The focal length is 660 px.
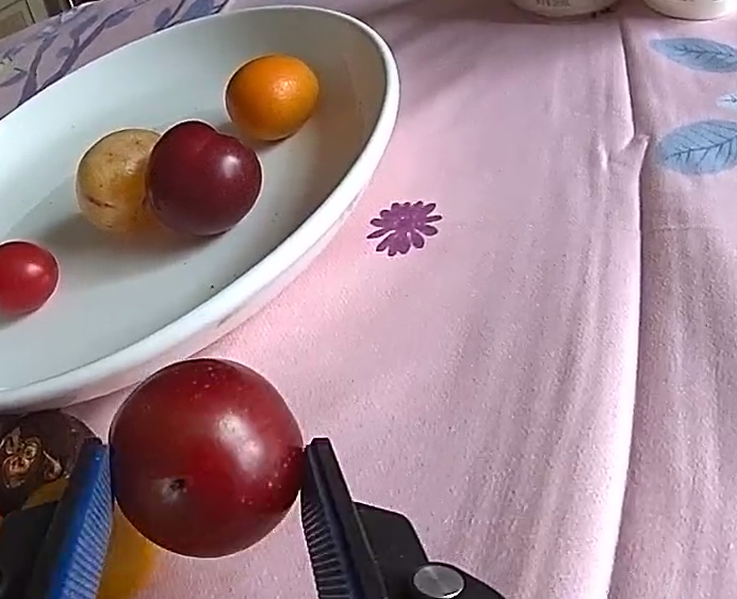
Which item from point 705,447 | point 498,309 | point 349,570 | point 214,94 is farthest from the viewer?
point 214,94

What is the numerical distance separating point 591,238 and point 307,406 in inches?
3.98

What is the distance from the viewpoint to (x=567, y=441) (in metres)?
0.155

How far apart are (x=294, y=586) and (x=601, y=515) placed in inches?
2.95

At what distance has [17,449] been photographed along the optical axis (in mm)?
173

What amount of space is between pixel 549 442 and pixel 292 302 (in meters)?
0.098

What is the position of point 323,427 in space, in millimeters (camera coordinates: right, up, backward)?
(-12, -35, -180)

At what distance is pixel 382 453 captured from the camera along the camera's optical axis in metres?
0.169

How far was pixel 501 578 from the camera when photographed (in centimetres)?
13.7

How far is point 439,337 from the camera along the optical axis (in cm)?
19.0

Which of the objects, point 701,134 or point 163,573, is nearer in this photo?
point 163,573

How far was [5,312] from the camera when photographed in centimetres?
24.3

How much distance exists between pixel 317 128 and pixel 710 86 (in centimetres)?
16.4

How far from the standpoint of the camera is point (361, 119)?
243 mm

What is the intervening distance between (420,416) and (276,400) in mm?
58

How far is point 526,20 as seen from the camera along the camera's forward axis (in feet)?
0.981

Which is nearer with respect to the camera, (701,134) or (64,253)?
(701,134)

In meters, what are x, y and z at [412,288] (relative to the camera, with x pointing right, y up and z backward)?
(0.014, 0.003, -0.205)

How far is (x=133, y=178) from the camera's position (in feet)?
0.753

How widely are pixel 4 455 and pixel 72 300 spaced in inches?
3.26

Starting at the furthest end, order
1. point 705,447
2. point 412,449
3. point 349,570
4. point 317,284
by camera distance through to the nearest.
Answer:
point 317,284 → point 412,449 → point 705,447 → point 349,570

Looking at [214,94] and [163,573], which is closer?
[163,573]

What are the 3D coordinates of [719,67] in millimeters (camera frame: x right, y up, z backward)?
(148, 90, -229)
